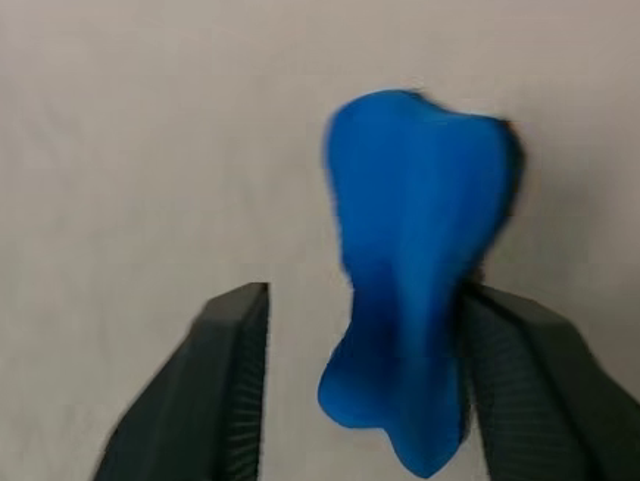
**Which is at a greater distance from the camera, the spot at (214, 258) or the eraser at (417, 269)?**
spot at (214, 258)

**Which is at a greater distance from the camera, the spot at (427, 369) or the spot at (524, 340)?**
spot at (427, 369)

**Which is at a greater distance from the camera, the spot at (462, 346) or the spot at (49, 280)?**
spot at (49, 280)

